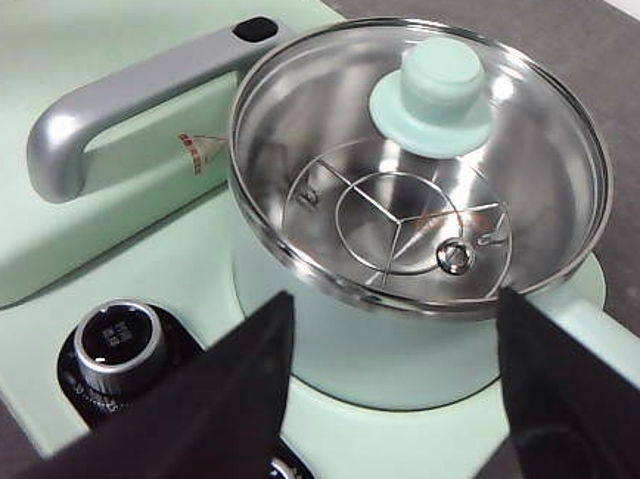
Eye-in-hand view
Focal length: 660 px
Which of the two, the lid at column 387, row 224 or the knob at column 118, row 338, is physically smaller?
The knob.
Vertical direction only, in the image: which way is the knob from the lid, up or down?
Down.
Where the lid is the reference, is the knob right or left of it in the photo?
Left.
